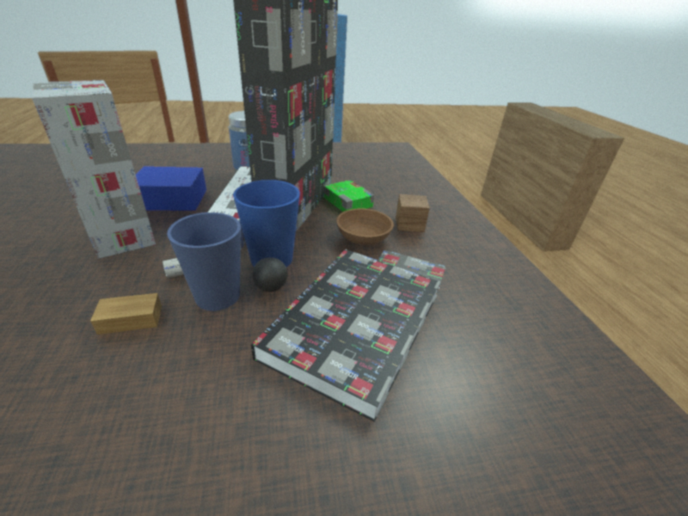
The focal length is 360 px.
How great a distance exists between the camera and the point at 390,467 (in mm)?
269

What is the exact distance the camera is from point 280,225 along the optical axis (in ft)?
1.358

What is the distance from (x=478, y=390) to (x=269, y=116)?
1.204 ft

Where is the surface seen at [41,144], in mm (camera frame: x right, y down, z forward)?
(-646, -242, 773)

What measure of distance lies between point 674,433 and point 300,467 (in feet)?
1.024

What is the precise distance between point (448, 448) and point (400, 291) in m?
0.164

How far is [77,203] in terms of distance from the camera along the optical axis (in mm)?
414

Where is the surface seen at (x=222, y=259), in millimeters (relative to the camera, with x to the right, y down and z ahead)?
(-119, 1, 353)

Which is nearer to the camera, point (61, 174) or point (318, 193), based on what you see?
point (318, 193)

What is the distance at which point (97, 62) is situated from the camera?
147.2cm

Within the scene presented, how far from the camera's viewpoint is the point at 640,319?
158.1 cm

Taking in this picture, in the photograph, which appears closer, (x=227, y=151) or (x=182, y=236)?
(x=182, y=236)

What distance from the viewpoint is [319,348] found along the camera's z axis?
330 millimetres

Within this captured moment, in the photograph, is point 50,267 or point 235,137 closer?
point 50,267

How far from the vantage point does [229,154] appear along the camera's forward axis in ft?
2.582

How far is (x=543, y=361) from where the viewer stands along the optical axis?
0.360 metres

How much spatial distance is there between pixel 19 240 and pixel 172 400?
367 mm
